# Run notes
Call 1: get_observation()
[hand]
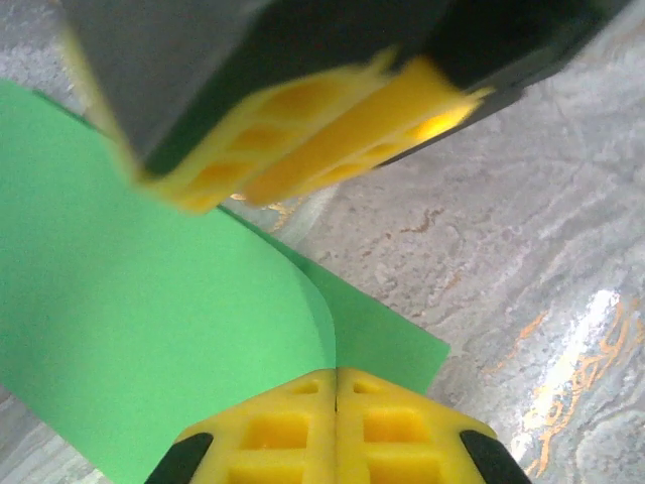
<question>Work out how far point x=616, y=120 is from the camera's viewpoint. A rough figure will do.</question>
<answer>13 centimetres.</answer>
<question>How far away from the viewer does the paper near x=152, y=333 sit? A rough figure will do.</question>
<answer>14 centimetres.</answer>
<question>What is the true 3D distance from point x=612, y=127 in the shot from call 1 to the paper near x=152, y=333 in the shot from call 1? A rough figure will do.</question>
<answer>17 centimetres.</answer>
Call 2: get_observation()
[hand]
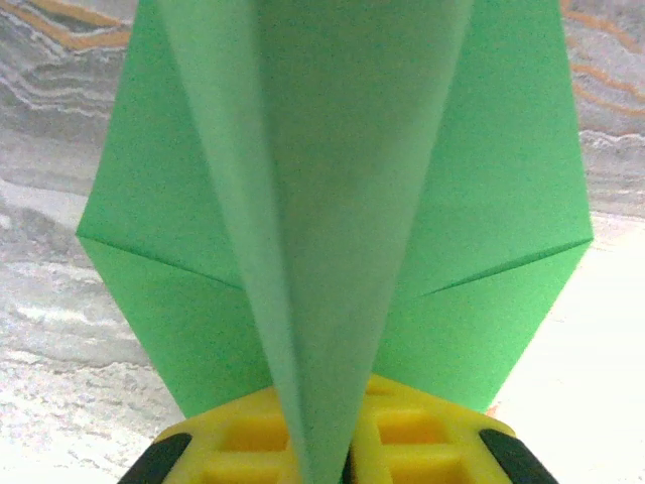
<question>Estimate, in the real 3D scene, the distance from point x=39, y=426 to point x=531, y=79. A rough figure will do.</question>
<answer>13 centimetres.</answer>
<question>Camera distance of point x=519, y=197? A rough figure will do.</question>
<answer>8 centimetres.</answer>
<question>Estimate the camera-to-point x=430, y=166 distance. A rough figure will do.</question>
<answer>8 centimetres.</answer>
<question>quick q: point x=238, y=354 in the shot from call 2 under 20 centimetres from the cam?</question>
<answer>Yes.</answer>
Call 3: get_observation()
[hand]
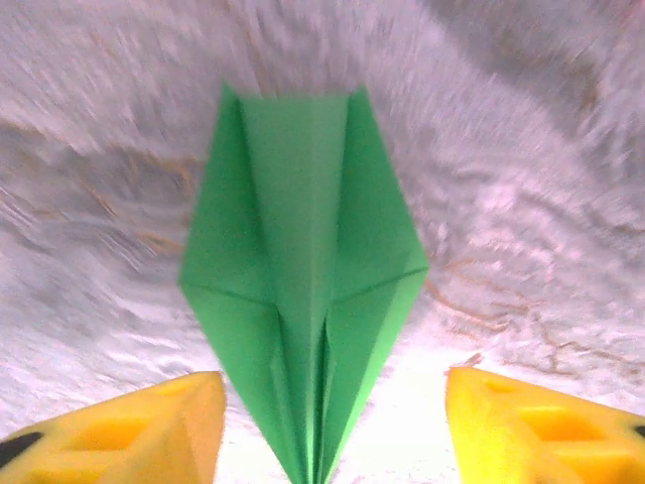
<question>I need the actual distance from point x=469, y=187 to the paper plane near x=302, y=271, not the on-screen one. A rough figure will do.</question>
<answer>11 centimetres.</answer>
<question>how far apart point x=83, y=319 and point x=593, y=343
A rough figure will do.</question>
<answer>27 centimetres.</answer>
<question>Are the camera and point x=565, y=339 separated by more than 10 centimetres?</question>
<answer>Yes.</answer>
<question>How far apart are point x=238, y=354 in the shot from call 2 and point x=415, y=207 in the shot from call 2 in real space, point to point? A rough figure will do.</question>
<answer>5 centimetres.</answer>
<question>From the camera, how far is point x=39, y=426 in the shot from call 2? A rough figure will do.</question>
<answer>9 centimetres.</answer>
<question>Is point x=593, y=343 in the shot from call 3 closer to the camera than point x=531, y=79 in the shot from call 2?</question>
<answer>No.</answer>
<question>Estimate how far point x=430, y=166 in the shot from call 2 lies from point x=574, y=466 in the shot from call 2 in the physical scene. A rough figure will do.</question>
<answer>9 centimetres.</answer>
